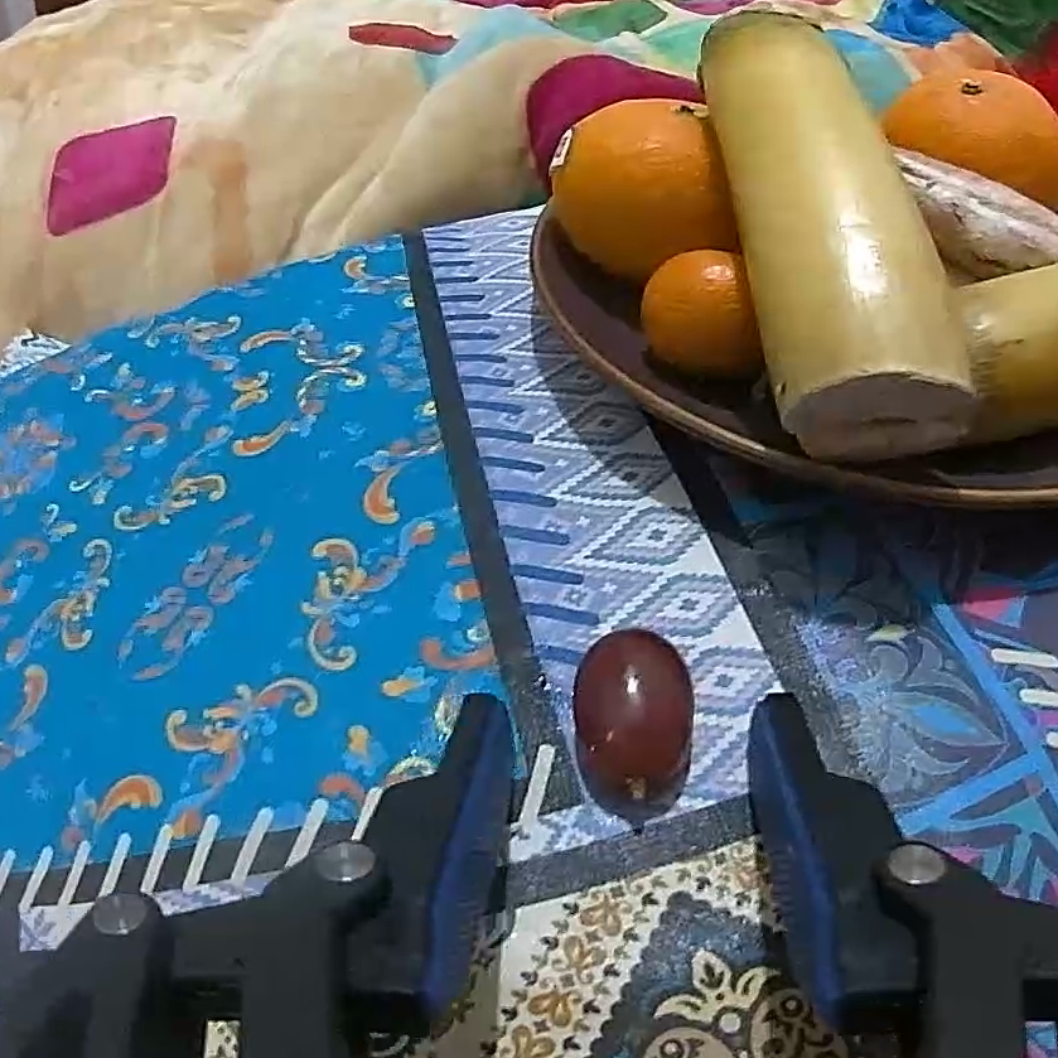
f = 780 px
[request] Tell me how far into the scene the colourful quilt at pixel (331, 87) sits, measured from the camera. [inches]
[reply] ~15.6 in
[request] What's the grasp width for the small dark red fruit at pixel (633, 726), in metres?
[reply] ~0.018 m
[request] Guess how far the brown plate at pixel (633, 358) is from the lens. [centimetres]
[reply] ~16.7 cm
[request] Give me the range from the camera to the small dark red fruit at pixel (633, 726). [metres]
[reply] ~0.114 m
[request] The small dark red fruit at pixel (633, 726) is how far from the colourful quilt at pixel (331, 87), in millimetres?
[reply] ~450 mm
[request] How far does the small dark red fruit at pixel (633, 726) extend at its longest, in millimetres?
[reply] ~31 mm
